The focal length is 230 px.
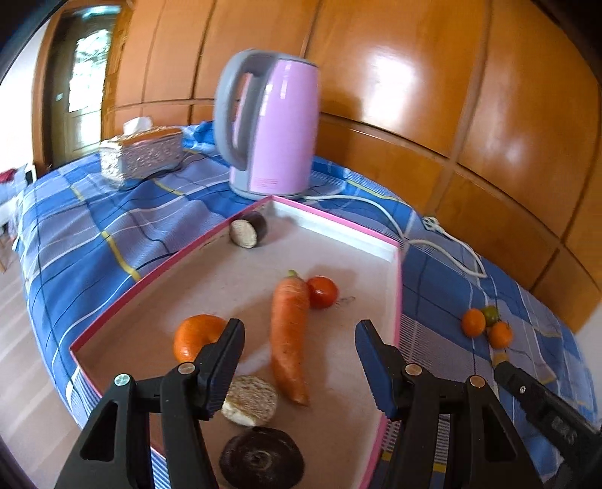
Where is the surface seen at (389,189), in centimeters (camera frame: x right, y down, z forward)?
(20.4, -16.4, 47.6)

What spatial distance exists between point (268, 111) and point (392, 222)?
298 mm

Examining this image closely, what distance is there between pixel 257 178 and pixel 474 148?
448mm

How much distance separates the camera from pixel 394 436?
0.396ft

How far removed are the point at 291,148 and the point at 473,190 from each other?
400 mm

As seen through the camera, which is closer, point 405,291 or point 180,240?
point 180,240

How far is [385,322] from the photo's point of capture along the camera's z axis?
0.20 metres

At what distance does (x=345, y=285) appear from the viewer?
23.8 centimetres

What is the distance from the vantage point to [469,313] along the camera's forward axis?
0.23 m

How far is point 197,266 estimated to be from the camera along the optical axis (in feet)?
0.67

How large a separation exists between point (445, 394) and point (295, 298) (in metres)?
0.12

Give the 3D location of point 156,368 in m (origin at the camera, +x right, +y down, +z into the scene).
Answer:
(-0.098, 0.073, 0.124)

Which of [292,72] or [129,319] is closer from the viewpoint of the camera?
[129,319]

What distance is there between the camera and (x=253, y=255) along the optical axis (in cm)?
24.6

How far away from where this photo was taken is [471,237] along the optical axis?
0.43 metres

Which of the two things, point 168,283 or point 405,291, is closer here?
point 168,283

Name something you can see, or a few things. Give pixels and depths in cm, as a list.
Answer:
- tissue box (143, 154): 33.4 cm
- carrot (288, 331): 15.1 cm
- tomato (323, 292): 19.1 cm
- pink kettle (271, 124): 28.9 cm
- pink-rimmed tray (331, 220): 30.1 cm
- wooden panelled wall (414, 94): 34.3 cm

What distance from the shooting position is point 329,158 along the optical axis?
0.50 meters
